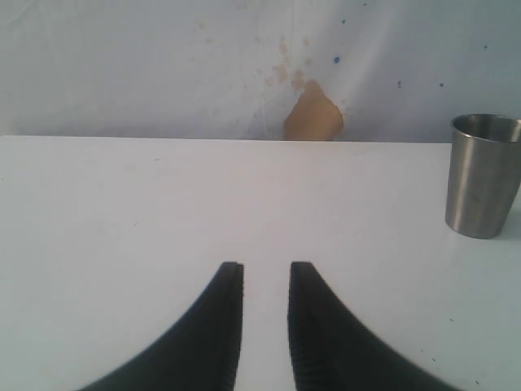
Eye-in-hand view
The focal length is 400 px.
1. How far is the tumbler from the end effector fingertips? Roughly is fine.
about 37 centimeters
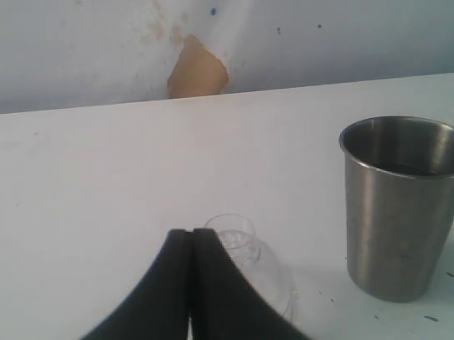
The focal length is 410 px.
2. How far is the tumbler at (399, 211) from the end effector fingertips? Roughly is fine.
about 21 centimeters
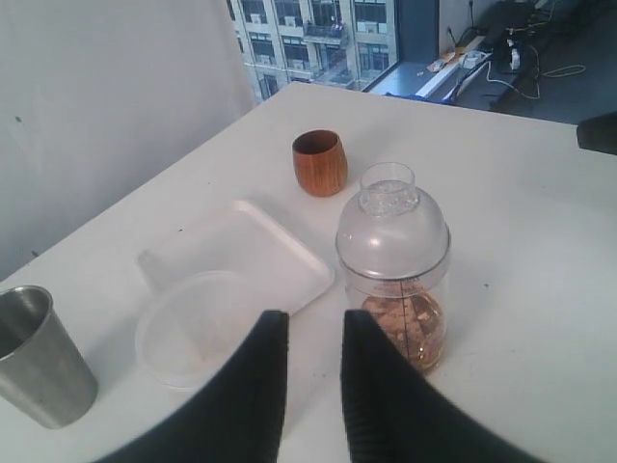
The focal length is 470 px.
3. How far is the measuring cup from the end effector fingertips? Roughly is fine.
about 25 centimeters
